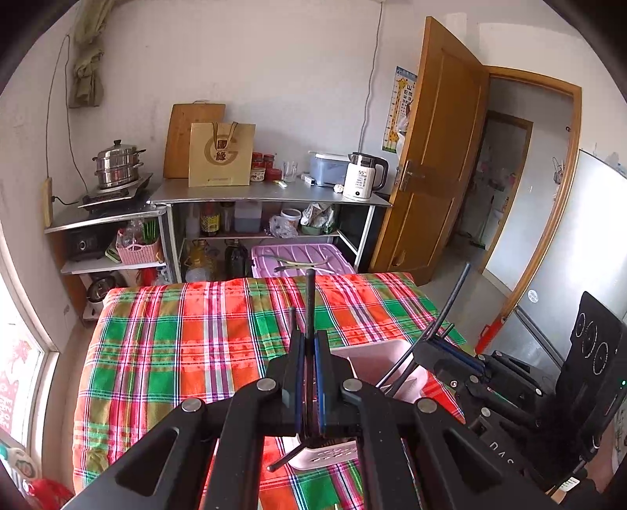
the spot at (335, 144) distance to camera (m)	1.396
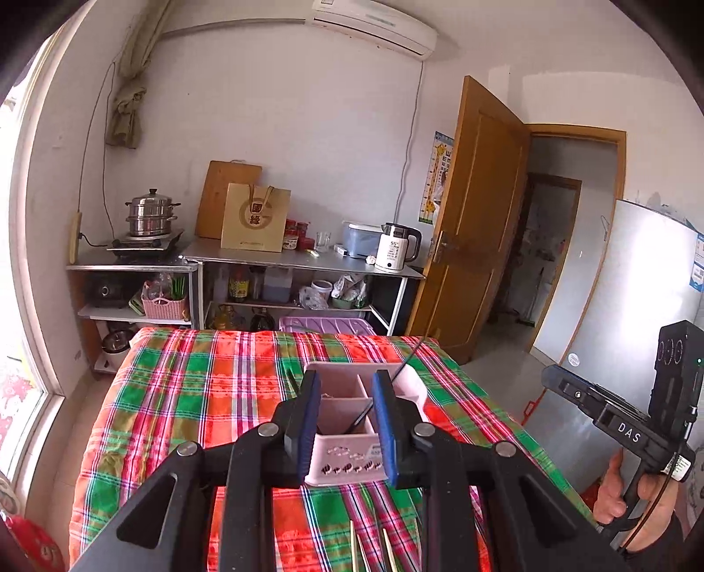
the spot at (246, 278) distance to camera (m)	1.438
